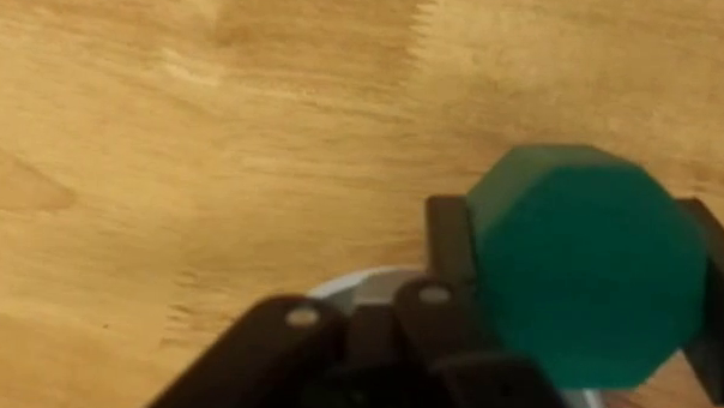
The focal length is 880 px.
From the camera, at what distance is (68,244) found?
0.256 m

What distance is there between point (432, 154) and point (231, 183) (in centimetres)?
5.7

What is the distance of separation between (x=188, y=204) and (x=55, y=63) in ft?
0.183

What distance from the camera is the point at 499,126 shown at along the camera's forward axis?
0.243 metres

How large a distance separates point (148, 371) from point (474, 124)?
0.116 metres

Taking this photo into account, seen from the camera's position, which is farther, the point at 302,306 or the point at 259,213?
the point at 259,213

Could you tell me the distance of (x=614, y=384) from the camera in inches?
5.72

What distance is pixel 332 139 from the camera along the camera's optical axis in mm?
248

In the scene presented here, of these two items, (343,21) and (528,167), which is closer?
(528,167)

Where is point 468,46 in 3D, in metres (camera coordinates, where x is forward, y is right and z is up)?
(0.243, 0.030, 0.044)

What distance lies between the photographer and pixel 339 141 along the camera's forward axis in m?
0.248

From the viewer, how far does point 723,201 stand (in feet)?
0.783

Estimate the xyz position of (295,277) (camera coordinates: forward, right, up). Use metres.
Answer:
(0.250, -0.019, -0.021)

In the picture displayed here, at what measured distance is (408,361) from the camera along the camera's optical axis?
118 millimetres

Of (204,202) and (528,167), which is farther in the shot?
(204,202)

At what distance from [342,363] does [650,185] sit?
63mm

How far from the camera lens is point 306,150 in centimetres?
24.9

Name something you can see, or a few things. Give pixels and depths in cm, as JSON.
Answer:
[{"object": "block", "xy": [591, 280], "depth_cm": 13.9}]
